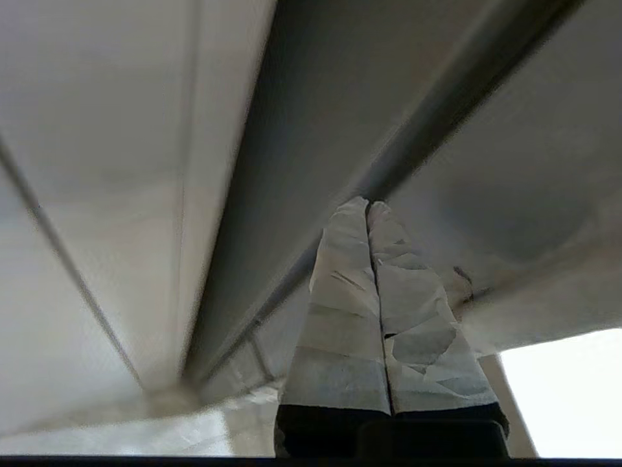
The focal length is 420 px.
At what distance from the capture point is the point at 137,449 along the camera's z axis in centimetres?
96.0

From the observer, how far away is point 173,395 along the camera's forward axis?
1.035 metres

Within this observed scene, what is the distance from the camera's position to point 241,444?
1.021 metres

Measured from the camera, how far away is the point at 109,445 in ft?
3.119
